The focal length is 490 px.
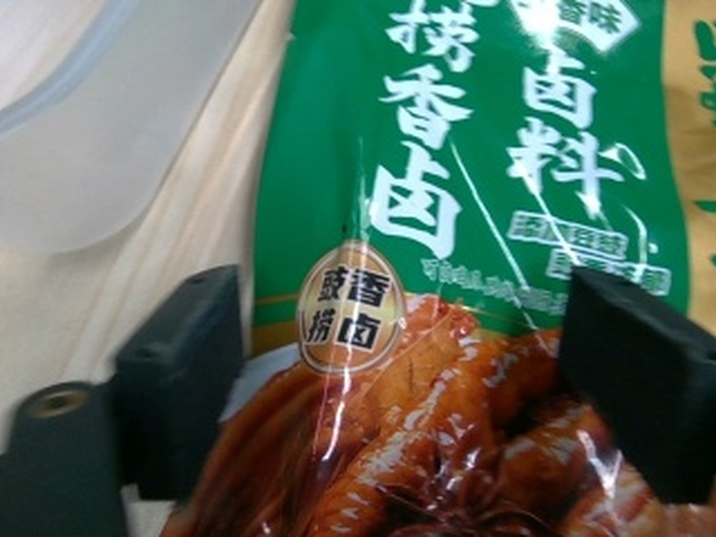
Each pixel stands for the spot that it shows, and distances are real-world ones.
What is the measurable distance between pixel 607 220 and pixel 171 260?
0.335 feet

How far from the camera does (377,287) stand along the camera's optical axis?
101mm

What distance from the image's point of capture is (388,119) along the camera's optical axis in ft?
0.381

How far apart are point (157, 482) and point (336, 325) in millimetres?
44

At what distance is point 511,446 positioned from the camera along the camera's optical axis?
95 millimetres

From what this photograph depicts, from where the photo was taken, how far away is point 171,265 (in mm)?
114

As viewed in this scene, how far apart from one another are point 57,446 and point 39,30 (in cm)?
13.3

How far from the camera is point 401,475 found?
0.293ft

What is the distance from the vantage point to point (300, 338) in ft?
0.322

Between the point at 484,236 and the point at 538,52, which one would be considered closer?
the point at 484,236

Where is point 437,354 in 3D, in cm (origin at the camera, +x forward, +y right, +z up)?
(9.7, 1.6, -1.7)

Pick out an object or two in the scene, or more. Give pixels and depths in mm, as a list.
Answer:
- pouch (466,224): 108 mm

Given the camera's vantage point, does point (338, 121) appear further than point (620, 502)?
Yes

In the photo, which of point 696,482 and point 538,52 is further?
point 538,52

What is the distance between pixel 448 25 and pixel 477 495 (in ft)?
0.380

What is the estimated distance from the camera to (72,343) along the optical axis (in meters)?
0.106

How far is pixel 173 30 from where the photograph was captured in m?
0.137

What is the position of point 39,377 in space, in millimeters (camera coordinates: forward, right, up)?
(103, -68, -23)
